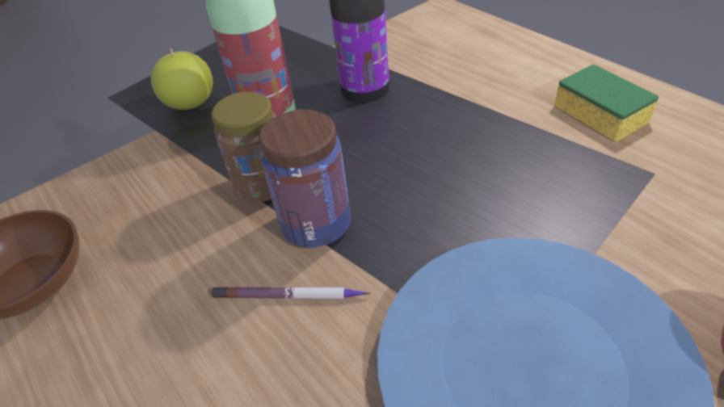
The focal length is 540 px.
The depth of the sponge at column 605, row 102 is 56 centimeters.
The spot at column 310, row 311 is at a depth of 45 centimeters.
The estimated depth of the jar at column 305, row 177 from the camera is 43 centimeters.
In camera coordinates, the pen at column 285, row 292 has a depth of 46 centimeters.
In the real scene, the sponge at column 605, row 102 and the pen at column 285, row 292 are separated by 38 centimeters, point to point.
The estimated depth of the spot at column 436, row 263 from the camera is 46 centimeters.
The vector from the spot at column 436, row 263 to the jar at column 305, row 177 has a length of 13 centimeters.
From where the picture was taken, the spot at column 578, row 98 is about 59 centimeters away.
